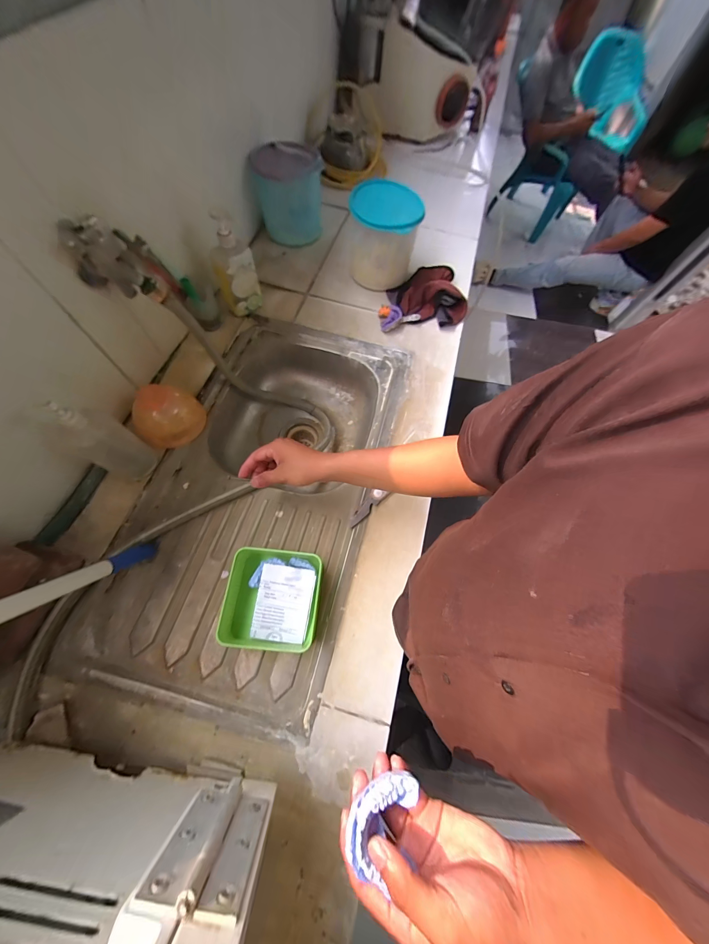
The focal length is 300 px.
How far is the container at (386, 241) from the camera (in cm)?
72.6
